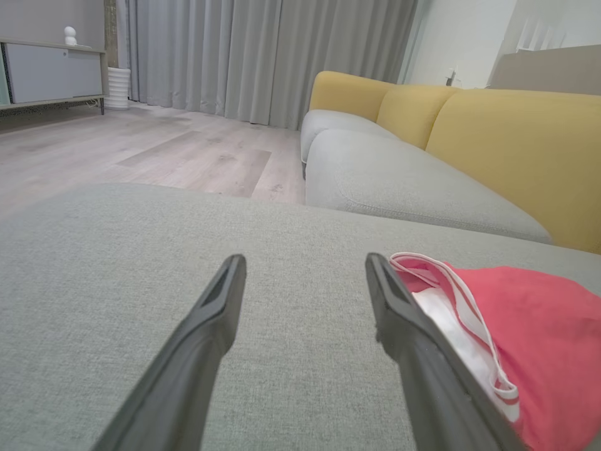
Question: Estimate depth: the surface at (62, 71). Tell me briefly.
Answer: Around 2003 millimeters.

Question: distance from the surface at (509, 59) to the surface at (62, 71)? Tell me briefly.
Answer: ~2677 millimeters

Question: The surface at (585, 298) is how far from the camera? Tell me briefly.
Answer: 254 millimeters from the camera.

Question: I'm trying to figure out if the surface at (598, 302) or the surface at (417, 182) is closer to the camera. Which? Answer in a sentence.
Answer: I'd say the surface at (598, 302).

